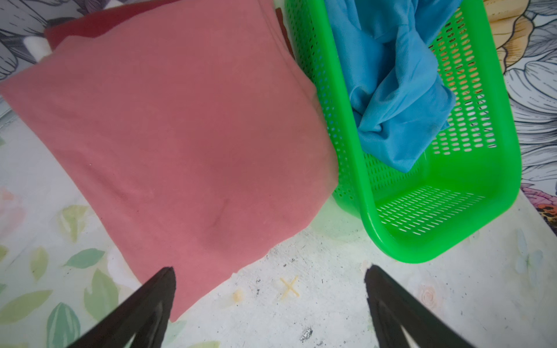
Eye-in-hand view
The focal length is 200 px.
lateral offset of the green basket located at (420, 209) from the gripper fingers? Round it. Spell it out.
Right by nineteen centimetres

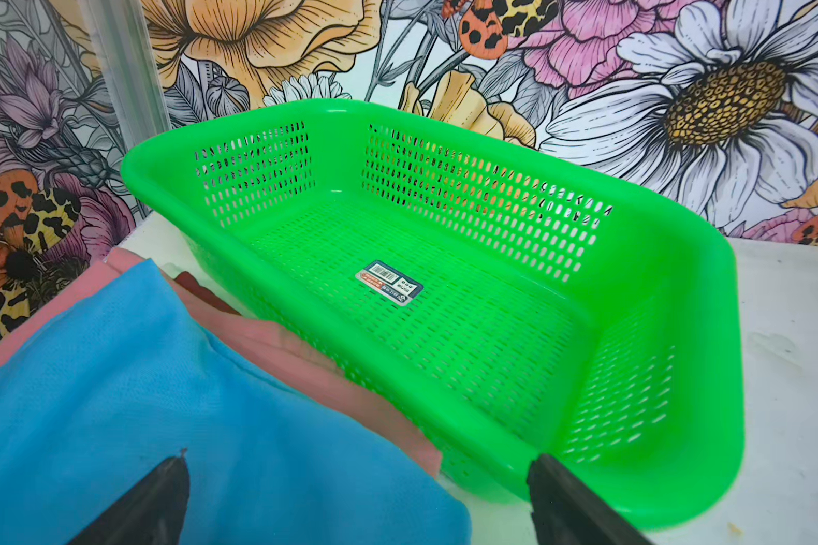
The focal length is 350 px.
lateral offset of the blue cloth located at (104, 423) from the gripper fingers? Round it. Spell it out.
Left by nine centimetres

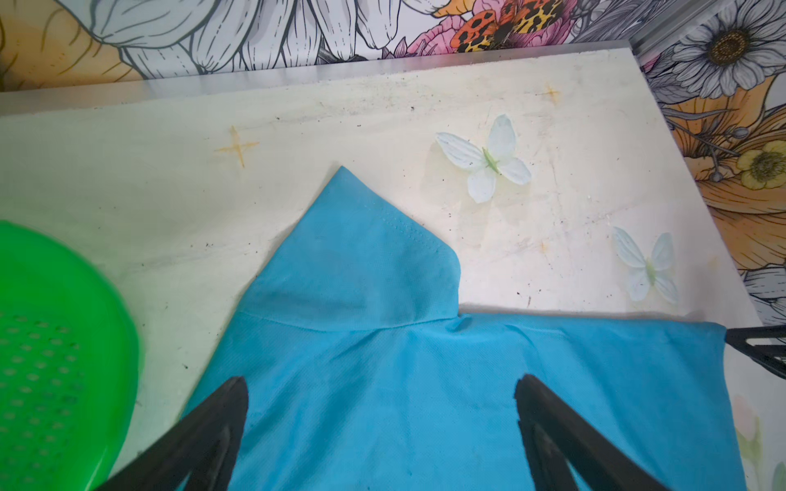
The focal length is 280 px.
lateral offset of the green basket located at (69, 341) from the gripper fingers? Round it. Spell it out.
Left by twelve centimetres

